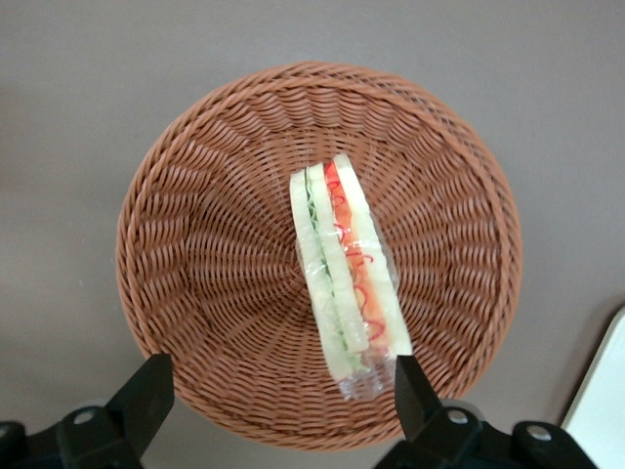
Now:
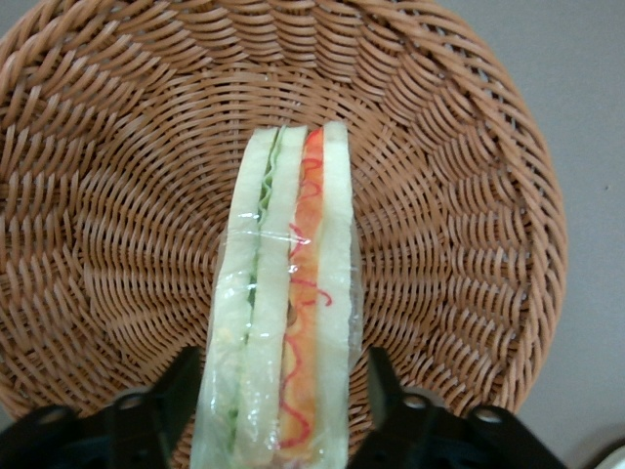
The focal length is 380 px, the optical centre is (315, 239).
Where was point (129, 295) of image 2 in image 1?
[236, 310]
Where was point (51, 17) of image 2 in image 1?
[160, 151]
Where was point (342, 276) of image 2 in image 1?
[374, 243]
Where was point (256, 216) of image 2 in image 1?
[312, 226]
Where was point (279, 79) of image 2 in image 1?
[294, 138]
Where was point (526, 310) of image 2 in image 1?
[498, 231]
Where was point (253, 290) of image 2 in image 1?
[326, 267]
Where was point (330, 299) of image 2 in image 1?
[372, 258]
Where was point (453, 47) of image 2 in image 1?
[396, 90]
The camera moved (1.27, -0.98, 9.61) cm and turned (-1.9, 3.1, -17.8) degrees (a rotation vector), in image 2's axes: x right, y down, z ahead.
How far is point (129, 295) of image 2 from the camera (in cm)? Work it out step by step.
Same point in image 1: (236, 310)
Lens distortion: small
With the camera's turn undone = (236, 310) rotated by (1.9, -3.1, 17.8) degrees = (199, 267)
Disparity in x = 199 - 129 = 70 px
Pixels from centre = 199 - 315 = -116 px
Depth = (focal length · move right - pixels from centre · move ahead) / disparity = (380 · 1.27 - (-116) · 9.61) / 70 = (482.6 - (-1114.76)) / 70 = 1597.36 / 70 = 22.8 cm
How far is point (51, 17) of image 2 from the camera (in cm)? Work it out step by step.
Same point in image 1: (160, 151)
Lens distortion: small
With the camera's turn undone = (160, 151) rotated by (1.9, -3.1, 17.8) degrees = (172, 88)
Disparity in x = 172 - 51 = 121 px
Pixels from centre = 172 - 315 = -143 px
Depth = (focal length · move right - pixels from centre · move ahead) / disparity = (380 · 1.27 - (-143) · 9.61) / 121 = (482.6 - (-1374.23)) / 121 = 1856.83 / 121 = 15.3 cm
